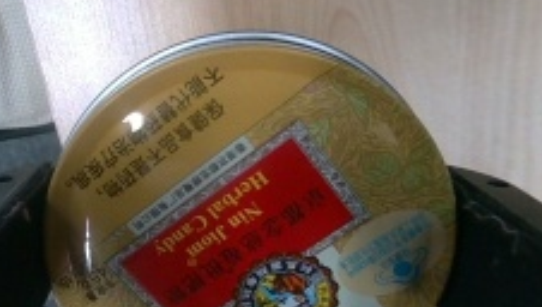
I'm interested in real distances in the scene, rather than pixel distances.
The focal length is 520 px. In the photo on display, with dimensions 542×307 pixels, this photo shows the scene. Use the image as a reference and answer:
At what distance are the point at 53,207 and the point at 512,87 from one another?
0.21m

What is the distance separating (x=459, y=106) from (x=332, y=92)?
17.6 cm

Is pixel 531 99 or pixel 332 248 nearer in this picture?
pixel 332 248

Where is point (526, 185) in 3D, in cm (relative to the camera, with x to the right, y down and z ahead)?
(11.3, 1.5, 25.5)

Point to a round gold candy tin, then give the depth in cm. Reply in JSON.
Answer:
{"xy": [250, 229], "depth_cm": 8.2}

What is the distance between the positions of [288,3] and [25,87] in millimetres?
149

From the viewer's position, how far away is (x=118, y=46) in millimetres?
212

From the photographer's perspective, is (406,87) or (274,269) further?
(406,87)

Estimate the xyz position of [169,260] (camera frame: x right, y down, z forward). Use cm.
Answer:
(-1.6, 1.7, 8.2)

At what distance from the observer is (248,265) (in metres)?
0.08

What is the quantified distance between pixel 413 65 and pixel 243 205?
168 mm

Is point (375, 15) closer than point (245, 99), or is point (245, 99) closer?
point (245, 99)

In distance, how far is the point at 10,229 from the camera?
7.0 centimetres

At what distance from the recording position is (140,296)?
0.08 meters

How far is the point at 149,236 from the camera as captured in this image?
0.265ft

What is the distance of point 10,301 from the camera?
0.228 feet

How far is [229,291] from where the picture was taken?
8.5 centimetres

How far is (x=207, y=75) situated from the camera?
0.08 m
